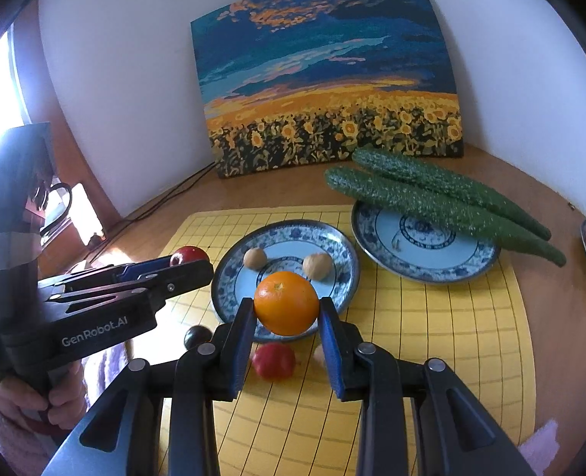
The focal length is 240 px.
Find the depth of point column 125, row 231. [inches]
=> 15.9 inches.
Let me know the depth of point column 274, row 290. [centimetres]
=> 10.7 centimetres.
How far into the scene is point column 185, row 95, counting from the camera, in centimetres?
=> 38.4 centimetres.
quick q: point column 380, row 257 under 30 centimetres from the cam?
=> Yep.
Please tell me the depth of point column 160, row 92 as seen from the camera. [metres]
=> 0.361 metres.
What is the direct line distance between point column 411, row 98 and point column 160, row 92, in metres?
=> 0.473 metres.
